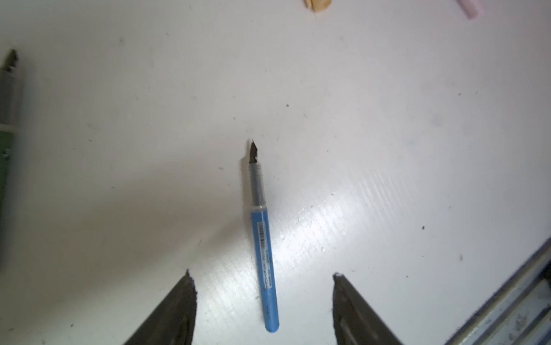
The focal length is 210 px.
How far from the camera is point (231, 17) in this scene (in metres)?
0.146

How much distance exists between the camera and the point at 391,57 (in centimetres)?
17.9

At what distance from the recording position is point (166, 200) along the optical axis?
0.138 m

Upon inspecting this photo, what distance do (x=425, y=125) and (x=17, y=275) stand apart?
304 mm

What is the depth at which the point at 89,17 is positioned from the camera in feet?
0.409

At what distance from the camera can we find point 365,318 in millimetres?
71

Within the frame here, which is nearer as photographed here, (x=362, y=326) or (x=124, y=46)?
(x=362, y=326)

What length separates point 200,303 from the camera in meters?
0.145

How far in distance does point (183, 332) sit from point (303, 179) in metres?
0.111

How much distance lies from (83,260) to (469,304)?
308 mm

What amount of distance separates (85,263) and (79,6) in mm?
149

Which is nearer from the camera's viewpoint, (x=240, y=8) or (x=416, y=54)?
(x=240, y=8)

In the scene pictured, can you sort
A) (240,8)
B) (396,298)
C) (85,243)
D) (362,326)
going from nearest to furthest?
1. (362,326)
2. (85,243)
3. (240,8)
4. (396,298)

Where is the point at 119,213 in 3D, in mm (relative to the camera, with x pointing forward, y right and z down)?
(131, -100, 25)

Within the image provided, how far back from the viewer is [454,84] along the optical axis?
0.196 metres

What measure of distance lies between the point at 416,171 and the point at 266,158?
5.13 inches

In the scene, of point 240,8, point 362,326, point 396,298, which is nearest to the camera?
point 362,326

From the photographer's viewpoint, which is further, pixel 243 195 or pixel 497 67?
pixel 497 67

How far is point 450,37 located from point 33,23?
309 millimetres

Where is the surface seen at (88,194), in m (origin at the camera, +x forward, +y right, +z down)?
(0.127, -0.116, 0.013)

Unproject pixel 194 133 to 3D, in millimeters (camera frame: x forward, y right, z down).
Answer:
(142, -56, -25)

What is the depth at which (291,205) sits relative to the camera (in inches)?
6.30

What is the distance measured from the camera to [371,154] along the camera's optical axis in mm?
176
